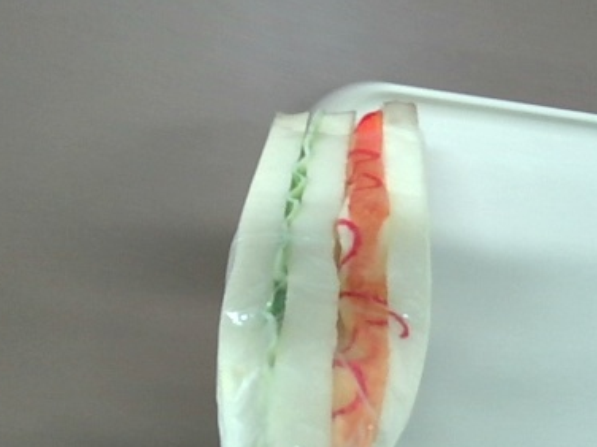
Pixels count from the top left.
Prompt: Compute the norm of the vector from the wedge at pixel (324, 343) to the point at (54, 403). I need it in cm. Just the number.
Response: 20.9

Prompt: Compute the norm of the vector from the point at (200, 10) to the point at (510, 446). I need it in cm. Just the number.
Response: 24.1

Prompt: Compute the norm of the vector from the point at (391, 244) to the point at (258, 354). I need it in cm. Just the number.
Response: 4.4

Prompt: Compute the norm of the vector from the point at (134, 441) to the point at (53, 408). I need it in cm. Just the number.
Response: 4.0

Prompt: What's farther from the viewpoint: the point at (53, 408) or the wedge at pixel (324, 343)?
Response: point at (53, 408)

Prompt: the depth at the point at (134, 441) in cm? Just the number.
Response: 29.2

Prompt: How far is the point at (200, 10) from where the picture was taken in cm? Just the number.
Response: 26.4

